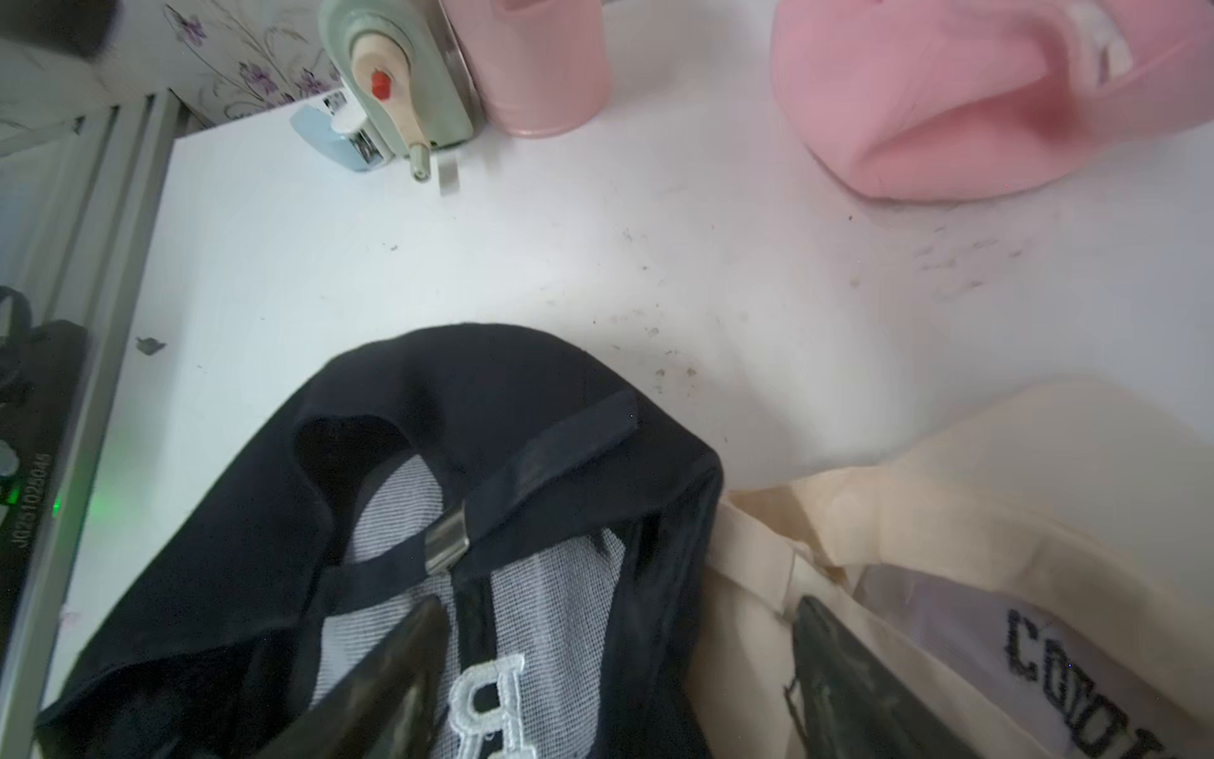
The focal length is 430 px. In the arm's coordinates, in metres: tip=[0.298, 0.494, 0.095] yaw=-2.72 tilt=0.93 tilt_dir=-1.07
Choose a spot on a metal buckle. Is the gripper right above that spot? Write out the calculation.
Metal buckle: pixel (449, 541)
Where the gripper would land: (634, 612)
Offset right in the picture ≈ -0.055 m
Offset up in the picture ≈ 0.019 m
Picture right, in the arm's axes = (cos(yaw), sin(yaw)) = (cos(-2.72), sin(-2.72)) = (-0.912, -0.409)
Picture up, in the arm's axes = (-sin(yaw), cos(yaw)) = (0.409, -0.912)
Move = offset right · picture right + offset up · picture up = -0.055 · (-0.912, -0.409) + 0.019 · (0.409, -0.912) = (0.058, 0.005) m
Goal = tip + move = (0.298, 0.494) + (0.058, 0.005) = (0.356, 0.499) m
Distance to move = √(0.058² + 0.005²) = 0.058 m
Lined up (within 0.02 m)? 0.058 ≥ 0.02, so no
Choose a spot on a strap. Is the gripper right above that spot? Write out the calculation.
Strap: pixel (356, 586)
Where the gripper would land: (634, 612)
Offset right in the picture ≈ -0.096 m
Offset up in the picture ≈ 0.007 m
Picture right, in the arm's axes = (cos(yaw), sin(yaw)) = (cos(-2.72), sin(-2.72)) = (-0.912, -0.409)
Picture up, in the arm's axes = (-sin(yaw), cos(yaw)) = (0.409, -0.912)
Move = offset right · picture right + offset up · picture up = -0.096 · (-0.912, -0.409) + 0.007 · (0.409, -0.912) = (0.090, 0.033) m
Goal = tip + move = (0.298, 0.494) + (0.090, 0.033) = (0.388, 0.527) m
Distance to move = √(0.090² + 0.033²) = 0.096 m
Lined up (within 0.02 m)? 0.096 ≥ 0.02, so no
